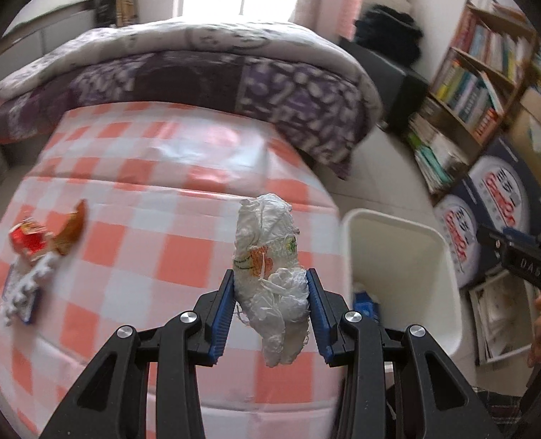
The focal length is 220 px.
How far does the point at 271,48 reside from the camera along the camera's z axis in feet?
1.295

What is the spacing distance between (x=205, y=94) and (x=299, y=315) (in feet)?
1.521

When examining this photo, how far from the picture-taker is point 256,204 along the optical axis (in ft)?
0.375

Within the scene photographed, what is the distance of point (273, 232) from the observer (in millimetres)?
108

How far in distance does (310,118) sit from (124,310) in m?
0.457

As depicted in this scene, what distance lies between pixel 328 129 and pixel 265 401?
466 millimetres

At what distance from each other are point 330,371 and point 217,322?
0.172 metres

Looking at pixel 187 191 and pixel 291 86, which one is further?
pixel 291 86

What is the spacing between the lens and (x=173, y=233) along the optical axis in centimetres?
23.6

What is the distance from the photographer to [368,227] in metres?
0.312

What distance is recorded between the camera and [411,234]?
0.315m

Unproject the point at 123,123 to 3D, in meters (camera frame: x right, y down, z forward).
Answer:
(-0.294, -0.193, 0.335)

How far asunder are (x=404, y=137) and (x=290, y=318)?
129.1cm

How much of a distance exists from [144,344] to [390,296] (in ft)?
1.620

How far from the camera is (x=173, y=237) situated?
0.233 m

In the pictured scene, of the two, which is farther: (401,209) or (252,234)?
(401,209)

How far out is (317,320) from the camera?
0.083m

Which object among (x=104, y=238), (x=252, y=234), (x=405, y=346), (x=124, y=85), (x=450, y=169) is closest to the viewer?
(x=405, y=346)

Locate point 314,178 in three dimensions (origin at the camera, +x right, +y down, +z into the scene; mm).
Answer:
(75, -69, 363)

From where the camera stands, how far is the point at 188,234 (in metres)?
0.238

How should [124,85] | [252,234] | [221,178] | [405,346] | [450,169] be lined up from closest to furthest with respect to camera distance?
[405,346], [252,234], [221,178], [124,85], [450,169]

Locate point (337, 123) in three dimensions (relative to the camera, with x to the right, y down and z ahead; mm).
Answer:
(141, -205, 418)

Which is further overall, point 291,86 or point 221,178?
point 291,86
